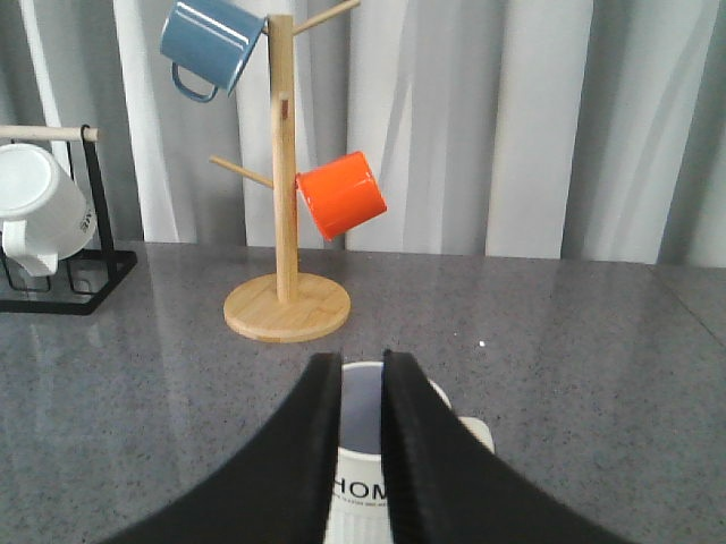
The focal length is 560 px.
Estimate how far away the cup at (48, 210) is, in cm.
53.2
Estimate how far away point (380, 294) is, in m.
0.625
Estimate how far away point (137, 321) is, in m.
0.566
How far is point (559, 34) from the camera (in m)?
0.592
